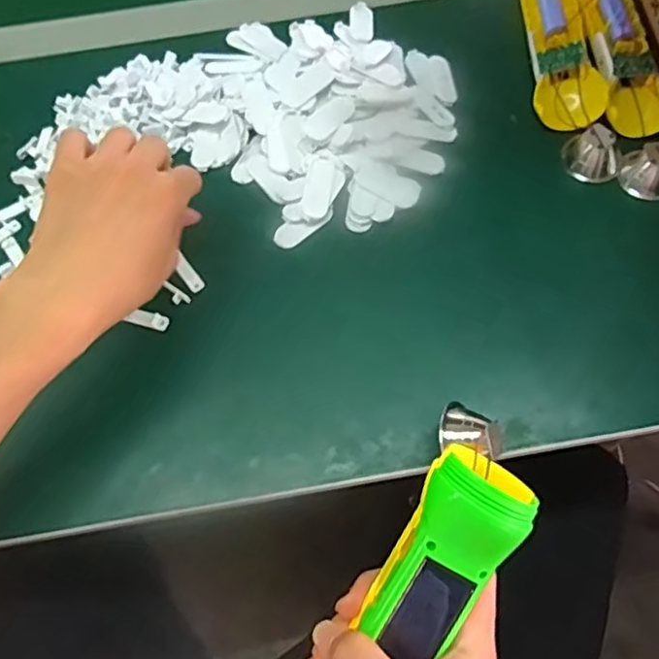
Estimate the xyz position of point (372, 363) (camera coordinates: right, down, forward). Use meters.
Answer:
(0.029, 0.022, 0.426)

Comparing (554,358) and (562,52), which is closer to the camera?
(554,358)

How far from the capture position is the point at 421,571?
296 millimetres

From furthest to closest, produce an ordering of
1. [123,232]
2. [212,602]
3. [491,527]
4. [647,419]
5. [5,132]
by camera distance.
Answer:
[212,602] > [5,132] > [647,419] > [123,232] > [491,527]

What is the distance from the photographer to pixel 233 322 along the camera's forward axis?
0.438 metres

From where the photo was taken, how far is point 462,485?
298 millimetres

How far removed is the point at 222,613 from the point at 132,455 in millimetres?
264

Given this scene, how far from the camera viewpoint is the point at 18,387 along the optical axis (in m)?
0.320

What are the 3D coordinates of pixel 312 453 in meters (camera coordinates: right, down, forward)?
(-0.011, 0.077, 0.396)

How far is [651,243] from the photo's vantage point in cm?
44.0

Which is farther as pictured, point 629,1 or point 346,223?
point 629,1

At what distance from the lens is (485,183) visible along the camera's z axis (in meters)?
0.463

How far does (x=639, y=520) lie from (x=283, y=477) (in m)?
0.892

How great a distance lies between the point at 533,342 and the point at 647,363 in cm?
7.4

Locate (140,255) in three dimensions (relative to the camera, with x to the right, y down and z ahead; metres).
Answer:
(-0.103, -0.041, 0.336)

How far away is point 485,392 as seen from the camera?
1.360 ft

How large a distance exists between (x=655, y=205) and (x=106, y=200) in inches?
15.25

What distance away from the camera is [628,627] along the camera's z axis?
3.475 feet

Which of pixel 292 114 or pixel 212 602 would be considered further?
pixel 212 602

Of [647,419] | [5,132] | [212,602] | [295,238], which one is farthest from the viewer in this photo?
[212,602]

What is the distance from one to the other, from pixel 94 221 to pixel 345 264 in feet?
0.597

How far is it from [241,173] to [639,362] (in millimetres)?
316

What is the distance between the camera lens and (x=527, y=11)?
50.7 cm
